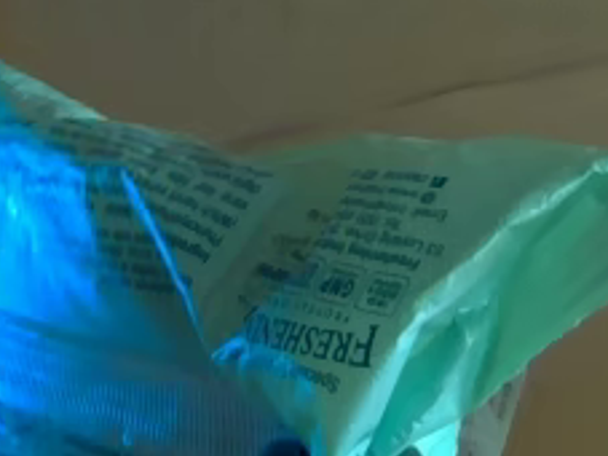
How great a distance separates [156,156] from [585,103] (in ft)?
0.674

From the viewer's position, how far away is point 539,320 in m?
0.104

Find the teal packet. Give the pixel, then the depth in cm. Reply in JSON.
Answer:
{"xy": [269, 325], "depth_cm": 9.9}

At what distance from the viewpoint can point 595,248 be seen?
0.104 meters

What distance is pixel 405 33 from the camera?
277mm

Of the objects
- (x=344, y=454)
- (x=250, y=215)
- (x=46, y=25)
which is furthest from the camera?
(x=46, y=25)

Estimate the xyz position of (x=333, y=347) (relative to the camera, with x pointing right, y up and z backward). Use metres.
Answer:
(0.003, -0.012, -0.093)

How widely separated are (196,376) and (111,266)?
0.021 metres

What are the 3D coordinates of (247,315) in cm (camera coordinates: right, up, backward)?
(-0.6, -1.0, -10.2)

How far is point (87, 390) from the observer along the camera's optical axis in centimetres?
12.2

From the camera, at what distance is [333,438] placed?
0.284ft

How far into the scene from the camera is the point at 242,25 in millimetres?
274

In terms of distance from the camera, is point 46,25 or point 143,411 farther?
point 46,25

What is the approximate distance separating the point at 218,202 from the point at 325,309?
2.6 centimetres

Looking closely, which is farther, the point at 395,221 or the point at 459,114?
the point at 459,114

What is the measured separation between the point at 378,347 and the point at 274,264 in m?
0.020

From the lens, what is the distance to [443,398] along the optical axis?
97mm

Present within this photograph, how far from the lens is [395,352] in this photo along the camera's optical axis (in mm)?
90
